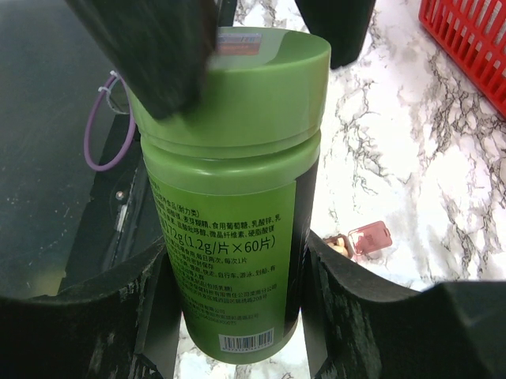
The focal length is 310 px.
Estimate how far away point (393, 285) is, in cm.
7.7
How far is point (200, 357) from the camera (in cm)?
32.7
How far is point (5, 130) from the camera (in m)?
0.51
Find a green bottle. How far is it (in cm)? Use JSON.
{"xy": [232, 162], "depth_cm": 6.7}
